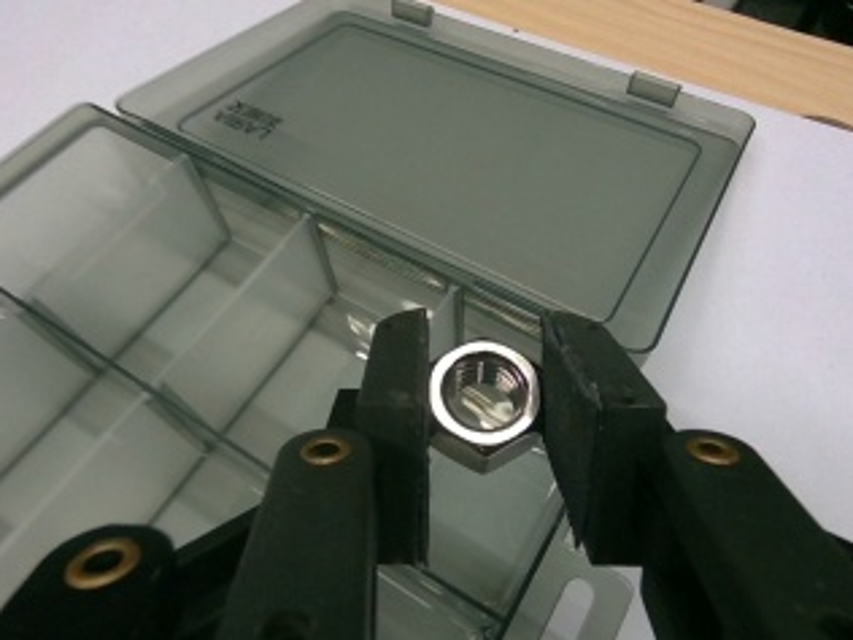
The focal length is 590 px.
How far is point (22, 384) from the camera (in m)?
0.165
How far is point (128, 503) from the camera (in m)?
0.151
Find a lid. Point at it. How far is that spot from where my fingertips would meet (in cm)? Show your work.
Where the fingertips would meet: at (483, 357), depth ≈ 11.2 cm
Lid: at (535, 171), depth ≈ 22.3 cm
Forward = object depth − fingertip depth = 22.3 − 11.2 = 11.1 cm
Right of the fingertips ≈ 2.9 cm
Down from the fingertips ≈ -6.4 cm
Straight-line distance = √(forward² + right² + down²) = √(11.1² + 2.9² + (-6.4)²) = 13.1 cm
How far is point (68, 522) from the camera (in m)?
0.135
